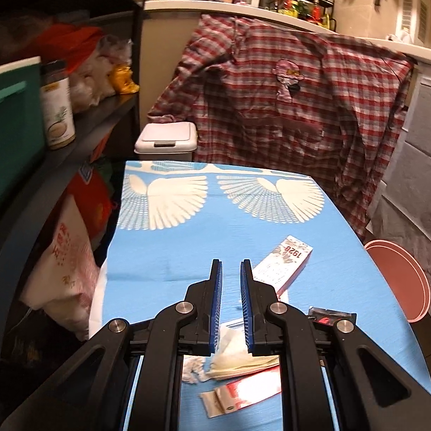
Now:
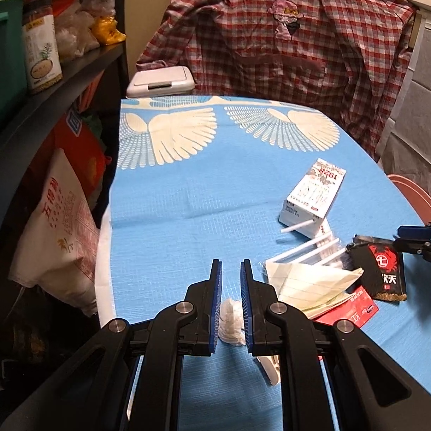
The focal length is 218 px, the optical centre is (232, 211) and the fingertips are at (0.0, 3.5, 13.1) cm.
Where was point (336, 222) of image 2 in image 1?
[295, 294]
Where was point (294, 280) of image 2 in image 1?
[234, 344]
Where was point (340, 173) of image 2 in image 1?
[305, 251]
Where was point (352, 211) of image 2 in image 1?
[314, 283]
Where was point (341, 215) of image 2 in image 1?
[302, 288]
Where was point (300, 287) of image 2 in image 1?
[238, 349]
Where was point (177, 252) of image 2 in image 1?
[154, 307]
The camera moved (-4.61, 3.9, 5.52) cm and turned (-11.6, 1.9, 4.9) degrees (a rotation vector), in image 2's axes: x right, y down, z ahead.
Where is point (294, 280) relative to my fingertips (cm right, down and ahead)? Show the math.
Same point in image 1: (234, 344)
Lens distortion: noticeable, but triangulation still works here
Without the rotation = (234, 344) rotated by (11.6, -1.9, -4.9) degrees = (235, 289)
Parallax in x = 235 - 294 = -59 px
Pixels from centre = 235 - 232 = 3 px
Depth = (focal length · move right - pixels from centre · move ahead) / parallax = (218 · (-4.61) - 3 · 5.52) / (-59) = (-1004.98 - 16.56) / (-59) = -1021.54 / (-59) = 17.3 cm
Right of the camera ≈ 5.3 cm
Down from the camera ≈ 5.8 cm
Offset = (right, down, depth) - fingertips = (5.3, 5.8, 17.3) - (0.0, 3.5, 13.1) = (5.3, 2.3, 4.2) cm
Between the fingers? no
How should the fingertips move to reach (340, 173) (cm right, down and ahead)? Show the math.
Same point in image 1: (305, 251)
Lens distortion: too large to triangulate
Depth by eye ≈ 27.3 cm
Right of the camera ≈ 15.1 cm
Down from the camera ≈ -5.2 cm
Offset = (right, down, depth) - fingertips = (15.1, -5.2, 27.3) - (0.0, 3.5, 13.1) = (15.1, -8.7, 14.2) cm
Between the fingers? no
